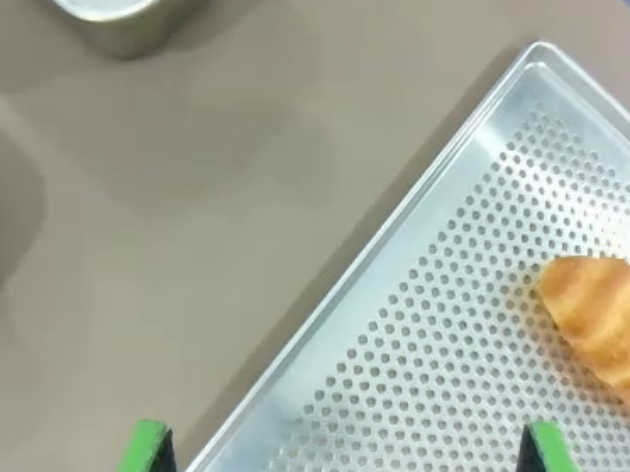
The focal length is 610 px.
camera range to the perforated metal tray near x=491, y=247: 299 millimeters
distance from camera to the spot at x=151, y=126: 290 millimeters
depth of the spot at x=459, y=391: 286 millimeters
lens-to-spot at x=449, y=190 distance: 300 millimeters
distance from camera to the spot at x=246, y=56: 301 millimeters
camera depth of the spot at x=229, y=192: 290 millimeters
camera range to the spot at x=515, y=389: 289 millimeters
